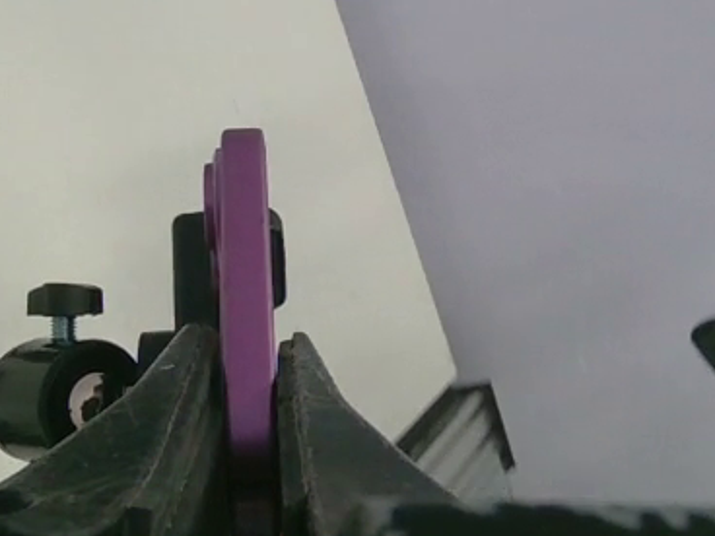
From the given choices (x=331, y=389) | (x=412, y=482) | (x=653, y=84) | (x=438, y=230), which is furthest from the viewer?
(x=438, y=230)

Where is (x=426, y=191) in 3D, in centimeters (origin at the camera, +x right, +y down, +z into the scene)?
(6.4, -7.4, 81.6)

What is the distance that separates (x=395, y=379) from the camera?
73.2 centimetres

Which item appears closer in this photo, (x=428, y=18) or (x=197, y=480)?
(x=197, y=480)

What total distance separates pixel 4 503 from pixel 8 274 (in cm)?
39.5

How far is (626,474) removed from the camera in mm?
815

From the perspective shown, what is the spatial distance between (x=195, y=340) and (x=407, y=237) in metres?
0.659

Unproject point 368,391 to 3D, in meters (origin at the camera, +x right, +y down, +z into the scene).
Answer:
(0.007, 0.100, 0.695)

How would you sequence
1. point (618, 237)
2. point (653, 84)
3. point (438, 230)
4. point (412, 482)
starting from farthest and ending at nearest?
point (438, 230) > point (618, 237) > point (653, 84) > point (412, 482)

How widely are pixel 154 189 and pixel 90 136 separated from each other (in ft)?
0.185

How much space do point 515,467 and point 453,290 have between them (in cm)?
19.3

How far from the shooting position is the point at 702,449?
77.1cm

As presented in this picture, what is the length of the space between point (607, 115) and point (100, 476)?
692mm

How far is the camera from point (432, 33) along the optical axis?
76.2 centimetres

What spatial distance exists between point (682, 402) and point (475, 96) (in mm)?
326

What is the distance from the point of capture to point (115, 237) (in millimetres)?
498

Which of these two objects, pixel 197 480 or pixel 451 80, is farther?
pixel 451 80

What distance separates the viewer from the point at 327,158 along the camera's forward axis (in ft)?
2.291

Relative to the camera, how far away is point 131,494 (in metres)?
0.076

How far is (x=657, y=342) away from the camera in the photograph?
2.491 ft

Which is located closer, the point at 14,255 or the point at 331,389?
the point at 331,389

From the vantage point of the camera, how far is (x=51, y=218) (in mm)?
460

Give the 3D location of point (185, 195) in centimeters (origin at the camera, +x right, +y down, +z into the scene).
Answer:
(-11.5, -4.9, 55.3)
